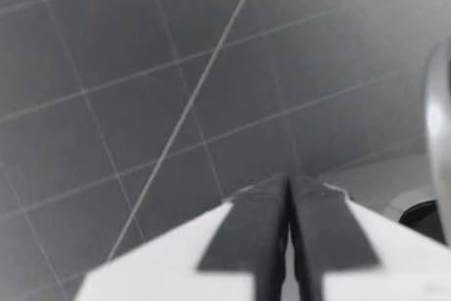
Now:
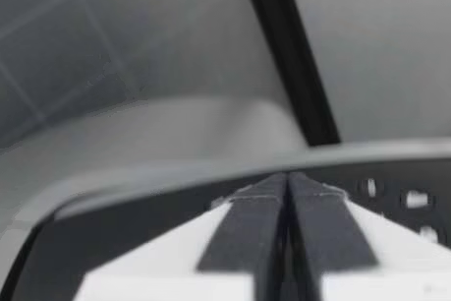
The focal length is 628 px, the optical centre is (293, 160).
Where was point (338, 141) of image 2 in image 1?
out of view
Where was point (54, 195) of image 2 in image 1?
[422, 191]
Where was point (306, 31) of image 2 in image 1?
out of view
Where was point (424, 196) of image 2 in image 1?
out of view
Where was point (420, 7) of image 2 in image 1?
out of view
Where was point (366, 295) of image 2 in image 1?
on the gripper
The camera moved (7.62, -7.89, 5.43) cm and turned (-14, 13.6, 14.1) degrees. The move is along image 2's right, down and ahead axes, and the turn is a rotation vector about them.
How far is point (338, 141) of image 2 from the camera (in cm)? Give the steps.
In image 1: out of view, so can't triangulate
Depth by eye ≈ 46.1 cm
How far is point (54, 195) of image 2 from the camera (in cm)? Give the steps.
In image 1: (422, 191)
Lens distortion: small
With the camera's turn undone = (422, 191) rotated by (14, -13.6, -14.1) degrees = (258, 23)
Shift in x = 258 − 54 = 204 px
Pixels from centre = 258 − 293 = -35 px
Depth = (focal length × move right − pixels from centre × move ahead) ÷ shift = (628 × 7.62 − (-35) × 5.43) ÷ 204 = (4785.36 − (-190.05)) ÷ 204 = 4975.41 ÷ 204 = 24.4 cm
